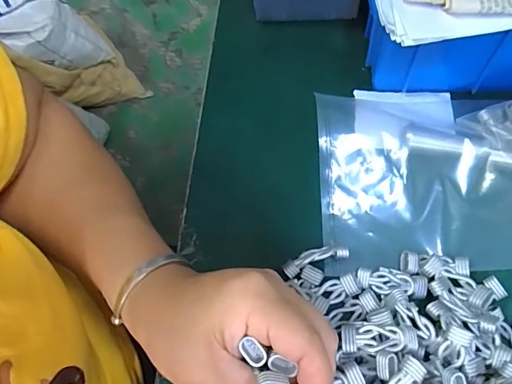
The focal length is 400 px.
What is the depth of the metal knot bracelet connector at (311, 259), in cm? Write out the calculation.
Edges: (283, 272), (346, 248)
Physical size: about 4.5 cm
Size in the image = sqrt((346 - 283)^2 + (272 - 248)^2) = 67 px
Depth = focal length * physical size / size in the image = 400 * 4.5 / 67 = 26.9 cm
